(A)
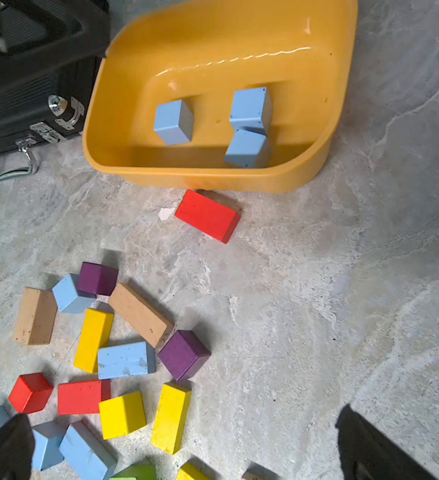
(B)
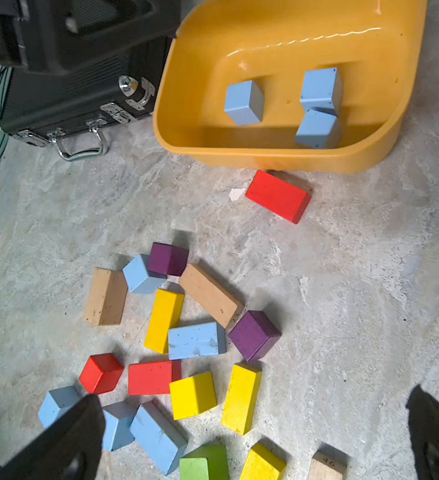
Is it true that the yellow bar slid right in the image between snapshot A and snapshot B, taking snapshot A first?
yes
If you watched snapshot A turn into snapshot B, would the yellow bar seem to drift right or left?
right
